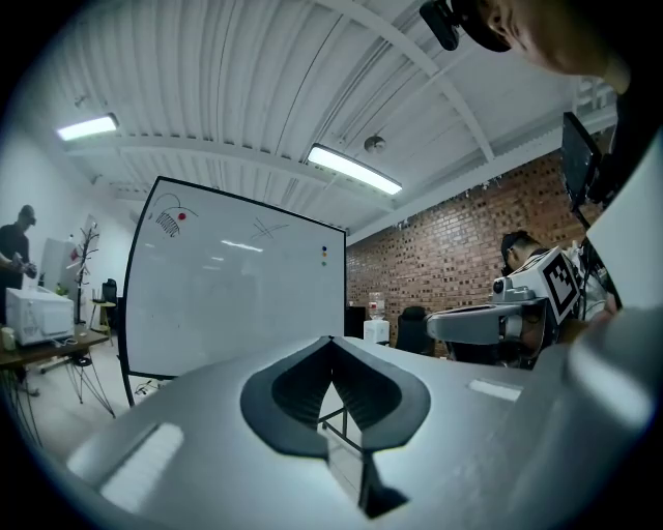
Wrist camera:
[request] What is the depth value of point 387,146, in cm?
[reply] 157.0 cm
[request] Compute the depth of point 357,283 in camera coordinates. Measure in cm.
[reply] 332.7 cm
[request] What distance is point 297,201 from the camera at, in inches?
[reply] 108.2 in
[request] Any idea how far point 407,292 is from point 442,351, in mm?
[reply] 961 mm
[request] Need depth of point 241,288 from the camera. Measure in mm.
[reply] 670 mm
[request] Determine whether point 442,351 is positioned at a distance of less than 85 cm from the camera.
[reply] no
